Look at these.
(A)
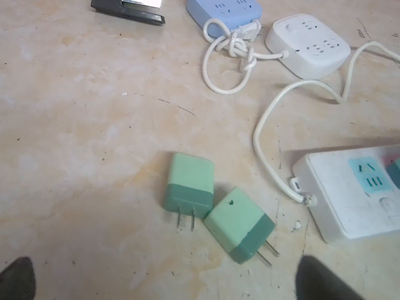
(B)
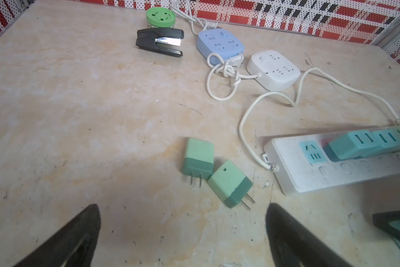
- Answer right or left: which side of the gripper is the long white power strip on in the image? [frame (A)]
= right
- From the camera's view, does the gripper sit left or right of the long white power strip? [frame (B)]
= left
